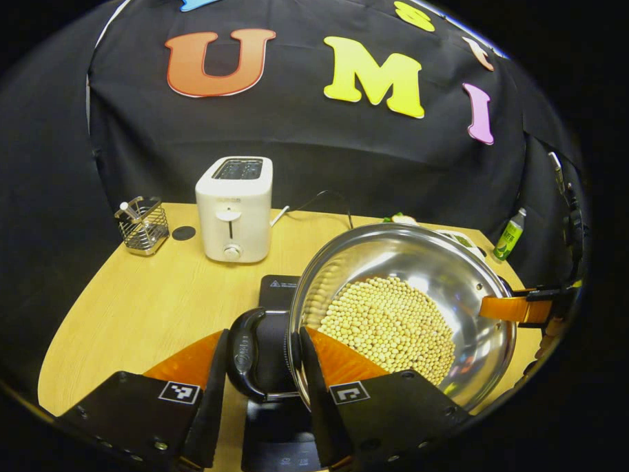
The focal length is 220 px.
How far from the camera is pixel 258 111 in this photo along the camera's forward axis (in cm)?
50.1

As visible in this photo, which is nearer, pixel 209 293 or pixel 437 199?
pixel 209 293

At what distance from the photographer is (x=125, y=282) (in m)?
0.257

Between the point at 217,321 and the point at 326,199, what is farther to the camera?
the point at 326,199

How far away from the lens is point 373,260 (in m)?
0.240

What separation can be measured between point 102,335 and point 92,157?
678 mm

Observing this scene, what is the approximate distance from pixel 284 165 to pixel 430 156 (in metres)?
0.463

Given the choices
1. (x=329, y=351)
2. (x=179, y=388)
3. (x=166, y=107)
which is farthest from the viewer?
(x=166, y=107)

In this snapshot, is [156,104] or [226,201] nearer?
[226,201]

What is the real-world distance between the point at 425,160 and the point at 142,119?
2.847ft

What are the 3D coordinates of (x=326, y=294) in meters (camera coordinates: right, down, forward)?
(0.014, 0.064, 0.208)

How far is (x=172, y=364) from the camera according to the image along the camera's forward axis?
0.073 m

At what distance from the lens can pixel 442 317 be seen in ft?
0.718

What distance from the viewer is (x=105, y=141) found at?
395 millimetres

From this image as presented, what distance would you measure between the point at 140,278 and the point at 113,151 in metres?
0.542

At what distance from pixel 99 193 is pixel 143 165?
213mm

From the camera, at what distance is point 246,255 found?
343 millimetres

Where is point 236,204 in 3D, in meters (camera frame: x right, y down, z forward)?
(-0.105, -0.050, 0.285)

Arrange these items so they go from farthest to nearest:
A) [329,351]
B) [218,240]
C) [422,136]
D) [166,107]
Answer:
[422,136]
[166,107]
[218,240]
[329,351]

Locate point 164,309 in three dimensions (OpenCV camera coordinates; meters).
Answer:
(-0.204, 0.120, 0.238)

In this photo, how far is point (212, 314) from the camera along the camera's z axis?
257 mm

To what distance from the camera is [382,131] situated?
1.849 feet

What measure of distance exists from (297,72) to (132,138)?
0.535m
